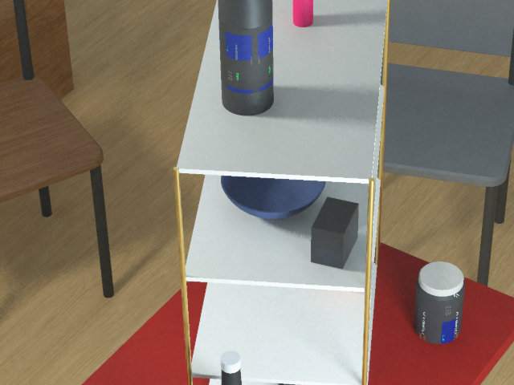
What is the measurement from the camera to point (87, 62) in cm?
489.4

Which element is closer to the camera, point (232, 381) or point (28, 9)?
point (232, 381)

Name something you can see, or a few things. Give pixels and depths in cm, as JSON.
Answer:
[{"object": "block", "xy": [334, 233], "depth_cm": 228.2}]

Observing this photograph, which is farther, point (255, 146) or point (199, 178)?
point (199, 178)

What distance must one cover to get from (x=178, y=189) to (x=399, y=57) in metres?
2.770

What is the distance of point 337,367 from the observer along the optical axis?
245.0 cm

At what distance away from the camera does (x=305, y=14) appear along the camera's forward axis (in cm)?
243.7

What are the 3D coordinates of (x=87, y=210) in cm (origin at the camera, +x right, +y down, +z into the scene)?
(-46.6, 5.0, 434.4)

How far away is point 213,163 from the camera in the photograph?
7.197 ft

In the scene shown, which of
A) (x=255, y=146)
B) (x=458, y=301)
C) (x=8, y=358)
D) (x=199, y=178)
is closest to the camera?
(x=255, y=146)

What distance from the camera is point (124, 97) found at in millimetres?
4750

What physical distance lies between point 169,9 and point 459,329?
2.567 meters

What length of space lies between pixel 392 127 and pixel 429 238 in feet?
1.605

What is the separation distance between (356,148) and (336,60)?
0.219 meters

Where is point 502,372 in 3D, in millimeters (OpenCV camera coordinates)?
(598, 439, 3842)

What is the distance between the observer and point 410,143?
3800mm

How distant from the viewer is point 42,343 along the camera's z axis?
3.946 m

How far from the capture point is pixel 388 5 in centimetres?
257.2
